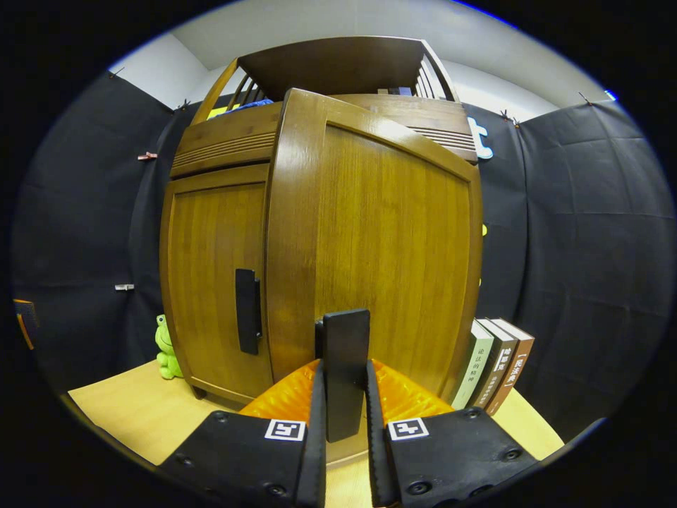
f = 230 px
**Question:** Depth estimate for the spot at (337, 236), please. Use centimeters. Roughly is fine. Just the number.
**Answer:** 16

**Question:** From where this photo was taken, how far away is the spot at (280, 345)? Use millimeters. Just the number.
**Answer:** 129

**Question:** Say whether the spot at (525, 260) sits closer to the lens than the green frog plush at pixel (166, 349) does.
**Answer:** Nope.

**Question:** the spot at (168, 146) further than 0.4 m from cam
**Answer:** Yep.

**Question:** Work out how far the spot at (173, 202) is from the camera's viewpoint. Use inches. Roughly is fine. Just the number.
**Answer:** 14

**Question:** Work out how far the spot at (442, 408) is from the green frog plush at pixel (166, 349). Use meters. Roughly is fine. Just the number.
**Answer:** 0.68

